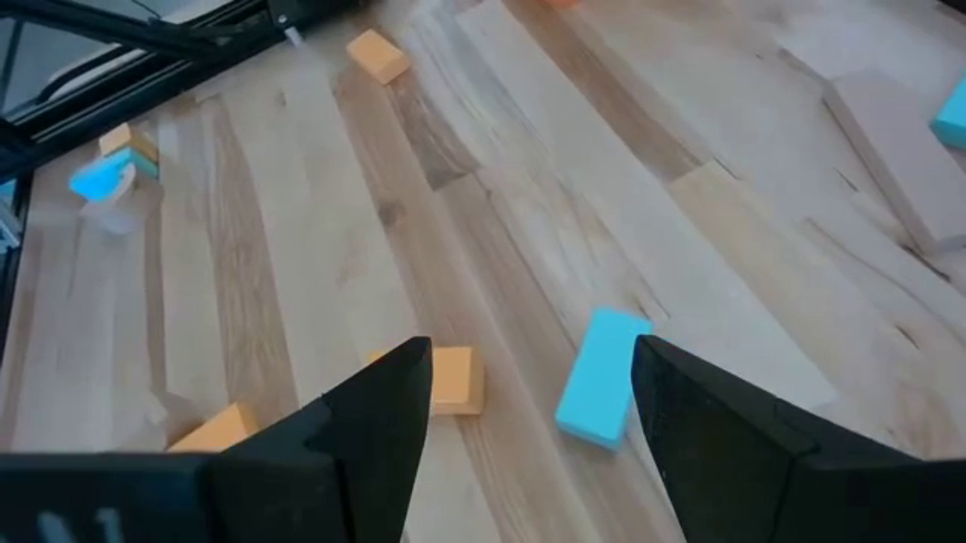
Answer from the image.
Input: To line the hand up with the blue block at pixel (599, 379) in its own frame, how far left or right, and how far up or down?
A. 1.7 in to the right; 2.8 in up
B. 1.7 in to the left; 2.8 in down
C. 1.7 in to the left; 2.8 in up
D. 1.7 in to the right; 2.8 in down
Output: D
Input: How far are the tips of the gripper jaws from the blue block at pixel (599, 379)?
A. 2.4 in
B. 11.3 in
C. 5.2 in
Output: C
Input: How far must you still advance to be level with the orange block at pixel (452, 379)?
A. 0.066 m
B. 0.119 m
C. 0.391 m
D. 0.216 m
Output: B
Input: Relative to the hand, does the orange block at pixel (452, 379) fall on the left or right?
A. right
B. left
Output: B
